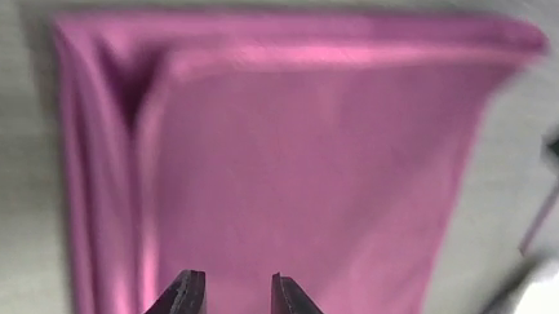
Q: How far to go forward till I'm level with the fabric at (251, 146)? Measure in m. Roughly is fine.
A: 0.06 m
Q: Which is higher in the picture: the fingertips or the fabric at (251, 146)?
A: the fabric at (251, 146)
